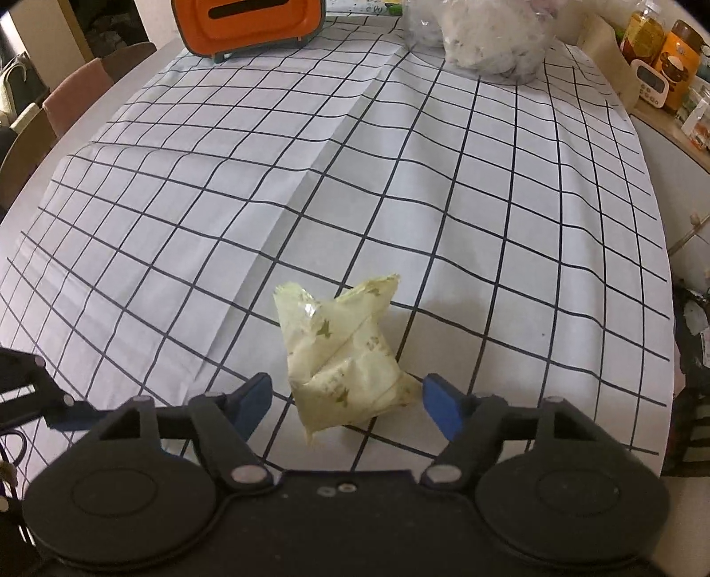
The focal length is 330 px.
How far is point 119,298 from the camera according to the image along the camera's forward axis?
20.4 centimetres

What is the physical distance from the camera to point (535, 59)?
0.861ft

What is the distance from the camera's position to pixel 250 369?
0.601ft

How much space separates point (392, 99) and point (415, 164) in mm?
95

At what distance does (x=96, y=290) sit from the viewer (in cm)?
20.8

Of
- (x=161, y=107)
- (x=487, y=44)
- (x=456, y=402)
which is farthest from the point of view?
(x=161, y=107)

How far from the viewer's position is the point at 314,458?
0.536 feet

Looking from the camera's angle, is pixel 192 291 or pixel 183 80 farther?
pixel 183 80

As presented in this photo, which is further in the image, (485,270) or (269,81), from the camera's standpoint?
(269,81)

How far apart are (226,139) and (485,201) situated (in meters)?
0.230

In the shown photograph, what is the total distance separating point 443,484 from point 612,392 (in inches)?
7.78

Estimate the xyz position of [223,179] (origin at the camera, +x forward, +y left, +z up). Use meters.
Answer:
(0.241, 0.101, 0.099)

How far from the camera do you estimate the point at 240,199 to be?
232 millimetres

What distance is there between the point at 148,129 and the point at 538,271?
406 mm

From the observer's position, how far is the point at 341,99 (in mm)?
278

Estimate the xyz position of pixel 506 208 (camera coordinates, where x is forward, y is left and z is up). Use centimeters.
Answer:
(22.2, -11.9, 7.1)

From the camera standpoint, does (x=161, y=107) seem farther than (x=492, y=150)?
Yes

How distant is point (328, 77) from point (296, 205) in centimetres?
19.0

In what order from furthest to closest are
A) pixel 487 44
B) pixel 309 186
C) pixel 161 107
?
pixel 161 107 → pixel 487 44 → pixel 309 186

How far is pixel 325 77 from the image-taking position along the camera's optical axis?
298 mm

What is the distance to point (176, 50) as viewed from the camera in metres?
0.379

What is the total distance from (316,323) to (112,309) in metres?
0.175

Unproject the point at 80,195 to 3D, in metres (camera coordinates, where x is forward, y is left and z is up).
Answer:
(0.252, 0.287, 0.114)
